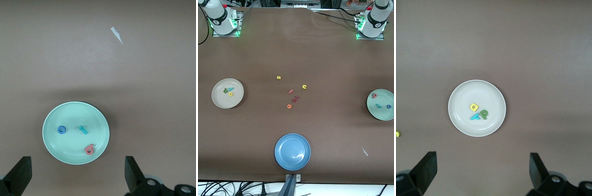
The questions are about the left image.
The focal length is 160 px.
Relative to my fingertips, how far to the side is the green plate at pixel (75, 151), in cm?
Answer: 3.3 cm to the left
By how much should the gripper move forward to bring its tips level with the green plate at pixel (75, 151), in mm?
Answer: 323 mm
